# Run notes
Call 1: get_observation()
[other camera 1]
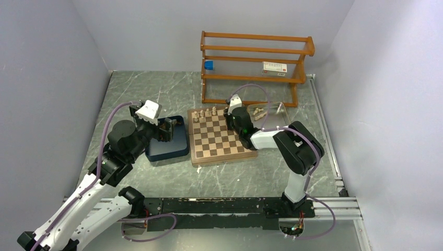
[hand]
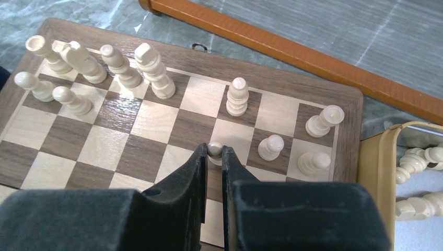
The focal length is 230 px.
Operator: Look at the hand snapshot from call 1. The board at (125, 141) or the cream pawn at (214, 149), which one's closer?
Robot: Of the cream pawn at (214, 149) and the board at (125, 141), the shallower in depth is the cream pawn.
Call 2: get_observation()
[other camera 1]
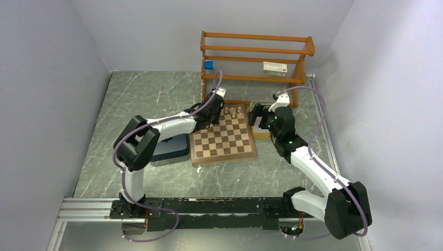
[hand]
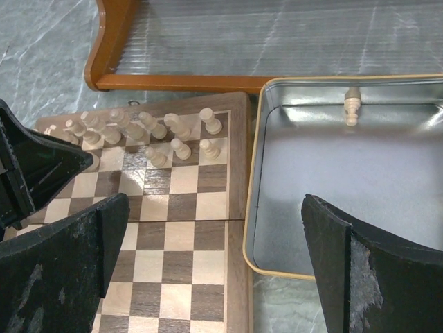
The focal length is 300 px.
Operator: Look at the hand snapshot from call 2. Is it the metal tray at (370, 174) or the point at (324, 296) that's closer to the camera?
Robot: Of the metal tray at (370, 174) and the point at (324, 296), the lower depth value goes to the point at (324, 296).
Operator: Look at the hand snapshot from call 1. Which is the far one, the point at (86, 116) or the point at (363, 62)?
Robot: Measured from the camera, the farther of the point at (86, 116) and the point at (363, 62) is the point at (363, 62).
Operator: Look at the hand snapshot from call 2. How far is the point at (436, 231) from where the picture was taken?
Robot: The point at (436, 231) appears at a camera distance of 26 centimetres.
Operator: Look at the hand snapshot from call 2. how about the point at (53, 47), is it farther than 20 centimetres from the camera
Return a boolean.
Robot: true
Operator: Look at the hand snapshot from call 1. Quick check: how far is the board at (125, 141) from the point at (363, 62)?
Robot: The board at (125, 141) and the point at (363, 62) are 23 centimetres apart.
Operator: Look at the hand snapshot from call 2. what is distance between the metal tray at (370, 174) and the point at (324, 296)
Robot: In the real scene, the metal tray at (370, 174) and the point at (324, 296) are separated by 21 centimetres, point to point.
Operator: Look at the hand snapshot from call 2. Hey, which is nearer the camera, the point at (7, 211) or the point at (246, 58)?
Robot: Between the point at (7, 211) and the point at (246, 58), the lens is nearest to the point at (7, 211).
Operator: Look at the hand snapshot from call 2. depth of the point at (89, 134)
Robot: In camera coordinates, the point at (89, 134) has a depth of 36 centimetres.
